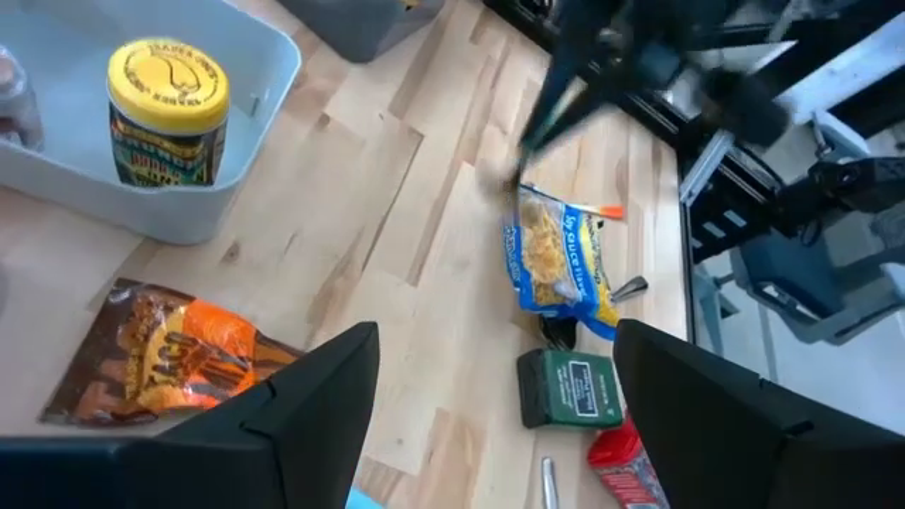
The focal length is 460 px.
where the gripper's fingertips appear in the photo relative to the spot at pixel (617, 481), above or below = above
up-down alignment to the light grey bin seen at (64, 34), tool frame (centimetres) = up: 9.2
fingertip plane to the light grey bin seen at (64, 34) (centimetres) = 23.7
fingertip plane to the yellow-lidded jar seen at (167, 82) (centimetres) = 12.6
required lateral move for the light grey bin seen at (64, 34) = left
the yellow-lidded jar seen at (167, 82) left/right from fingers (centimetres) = left: 14.3
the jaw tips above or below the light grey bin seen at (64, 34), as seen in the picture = below
